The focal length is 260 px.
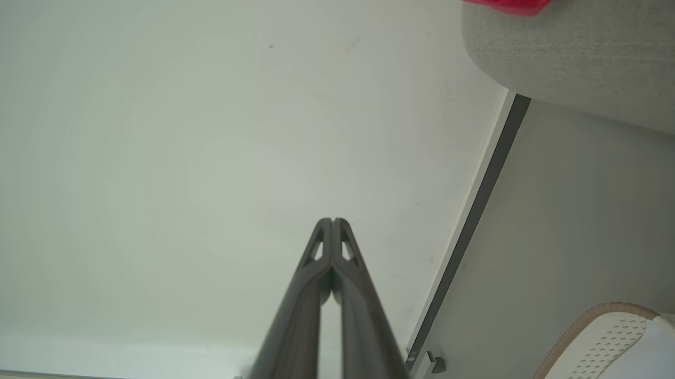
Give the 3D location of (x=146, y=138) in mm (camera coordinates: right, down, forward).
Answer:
(-431, -115, 583)

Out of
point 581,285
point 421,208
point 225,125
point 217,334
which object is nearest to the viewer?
point 581,285

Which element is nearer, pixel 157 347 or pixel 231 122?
pixel 231 122

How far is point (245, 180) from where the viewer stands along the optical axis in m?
0.650

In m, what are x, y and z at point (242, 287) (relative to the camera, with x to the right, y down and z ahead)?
(-0.305, 0.313, 0.804)

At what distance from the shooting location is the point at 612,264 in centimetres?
40.1

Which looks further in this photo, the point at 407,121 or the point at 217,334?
the point at 217,334

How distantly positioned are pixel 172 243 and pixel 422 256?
0.735 m

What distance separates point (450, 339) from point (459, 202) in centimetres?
47.5

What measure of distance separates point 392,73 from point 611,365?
614 mm

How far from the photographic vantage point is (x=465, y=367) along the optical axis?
2.394 ft

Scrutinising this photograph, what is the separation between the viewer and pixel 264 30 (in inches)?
20.29

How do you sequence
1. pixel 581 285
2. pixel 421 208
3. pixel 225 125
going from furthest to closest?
pixel 421 208 > pixel 225 125 > pixel 581 285

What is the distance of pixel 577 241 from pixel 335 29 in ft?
2.003

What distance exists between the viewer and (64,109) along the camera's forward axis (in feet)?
1.760

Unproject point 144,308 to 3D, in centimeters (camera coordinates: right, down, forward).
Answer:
(-63.8, 39.2, 80.7)

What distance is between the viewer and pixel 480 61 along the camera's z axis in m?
0.326

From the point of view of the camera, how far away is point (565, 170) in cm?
50.9

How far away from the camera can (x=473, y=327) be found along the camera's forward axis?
2.372 ft

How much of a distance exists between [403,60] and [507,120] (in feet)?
0.949

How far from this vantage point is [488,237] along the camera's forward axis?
70.5 cm

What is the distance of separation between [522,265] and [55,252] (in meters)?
1.227
